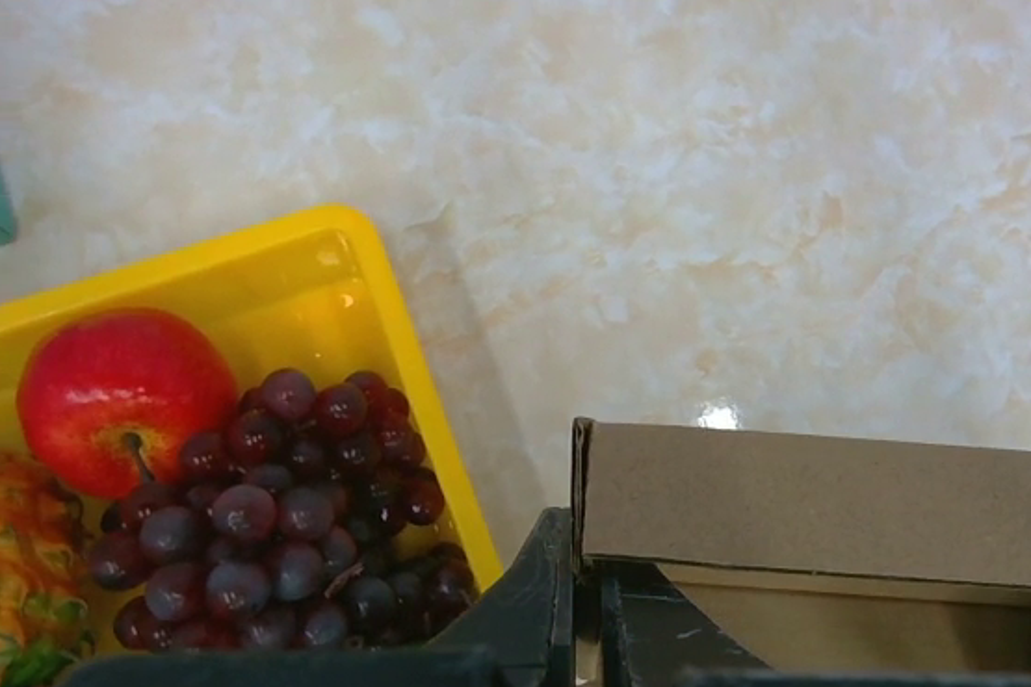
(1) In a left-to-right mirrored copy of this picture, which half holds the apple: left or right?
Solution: right
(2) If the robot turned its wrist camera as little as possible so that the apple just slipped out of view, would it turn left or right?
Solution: right
